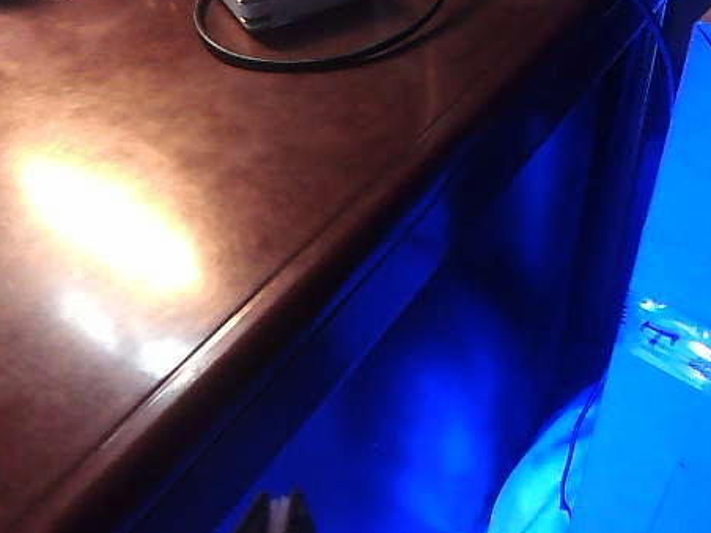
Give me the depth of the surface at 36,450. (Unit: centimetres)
21.3

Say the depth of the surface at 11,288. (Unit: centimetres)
26.4

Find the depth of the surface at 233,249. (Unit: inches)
10.5

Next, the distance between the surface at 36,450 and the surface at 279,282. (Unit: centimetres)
9.1

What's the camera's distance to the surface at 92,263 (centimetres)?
26.9

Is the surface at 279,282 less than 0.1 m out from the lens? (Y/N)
N

